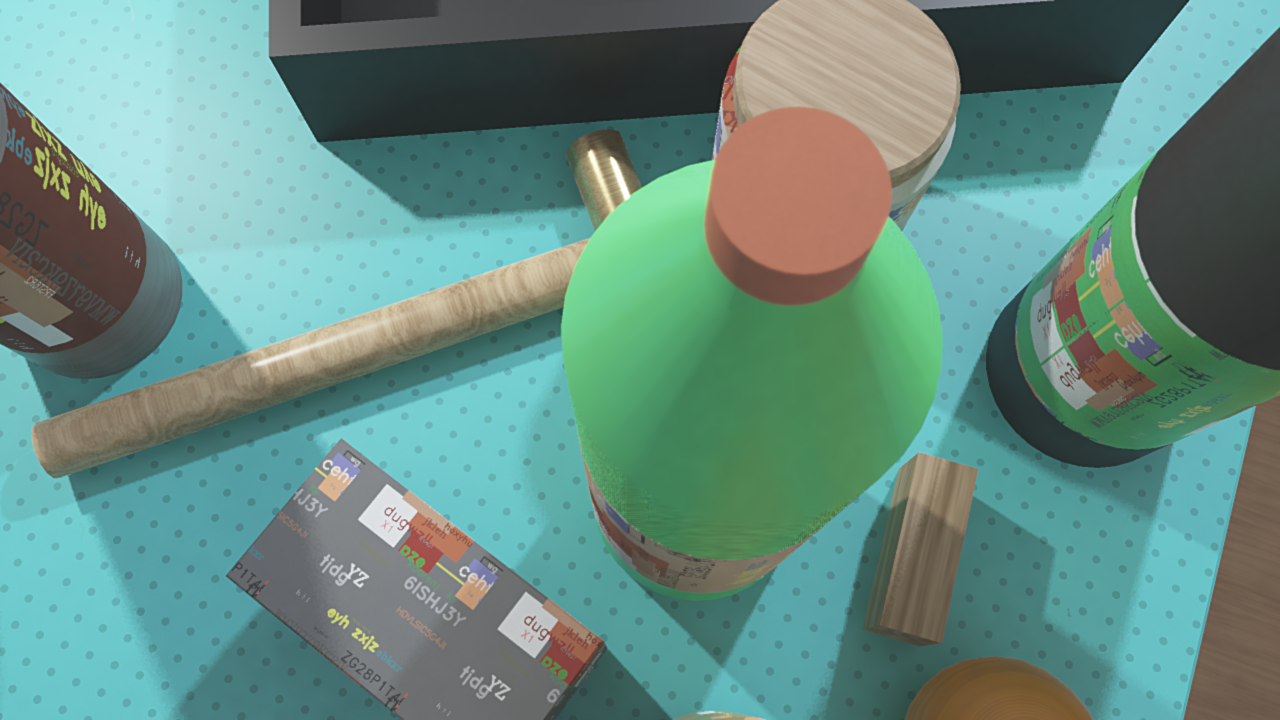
[request] Which is the more distant of the hammer near (340, 340) and the box near (412, 602)? Tell me briefly.
[reply] The hammer, by depth.
[request] How far apart are the hammer near (340, 340) and the bottle near (747, 353) in real space, point to point? Tell me briefly.
[reply] roughly 30.1 centimeters
[request] Estimate how far from the lens the block near (921, 550) is. Tell me briefly.
[reply] Somewhere near 44.8 centimeters.
[request] Is the bottle near (747, 353) more than 10 centimeters from where the picture was taken? True or false?
[reply] true
[request] Looking at this photo, what's the depth of the spot at (684, 101)? Answer in a sentence.
[reply] That's 52.5 centimeters.
[request] depth of the spot at (710, 286)
Tell me briefly.
[reply] Close to 21.0 centimeters.
[request] Based on this photo, what's the distance between the box near (412, 602) and the block near (921, 550)? Tell me briefly.
[reply] About 19.5 centimeters apart.
[request] The spot at (210, 579) or the spot at (334, 540): which one is nearer the camera? Tell me briefly.
[reply] The spot at (334, 540).
